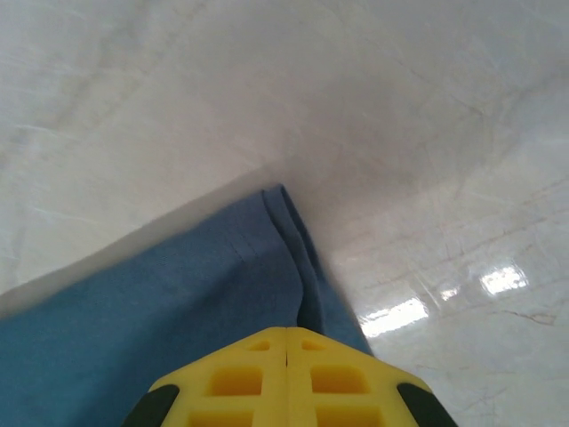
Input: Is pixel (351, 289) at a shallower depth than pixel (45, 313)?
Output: Yes
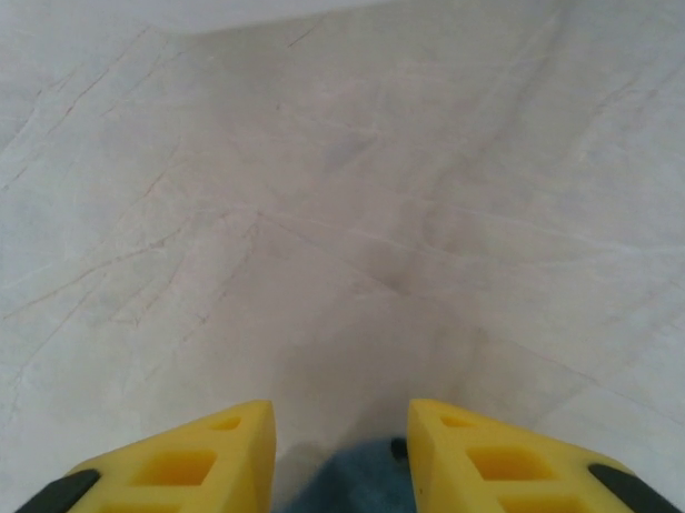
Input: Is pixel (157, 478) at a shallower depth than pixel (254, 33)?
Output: Yes
